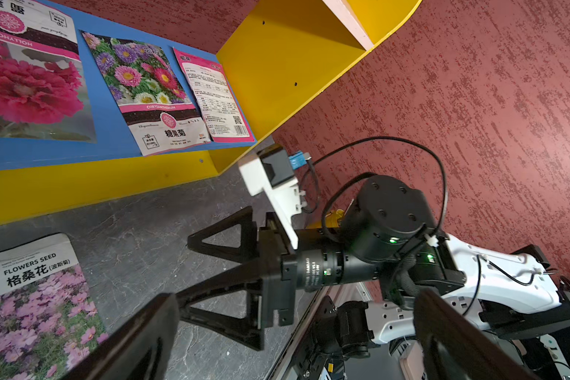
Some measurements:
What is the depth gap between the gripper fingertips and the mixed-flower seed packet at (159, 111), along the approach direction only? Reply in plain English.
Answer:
About 0.274m, forward only.
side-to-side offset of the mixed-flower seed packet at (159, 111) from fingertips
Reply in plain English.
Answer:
Probably 0.188m left.
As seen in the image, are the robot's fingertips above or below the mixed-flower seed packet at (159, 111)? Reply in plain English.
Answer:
In the image, the robot's fingertips are below the mixed-flower seed packet at (159, 111).
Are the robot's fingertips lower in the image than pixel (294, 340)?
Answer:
No.
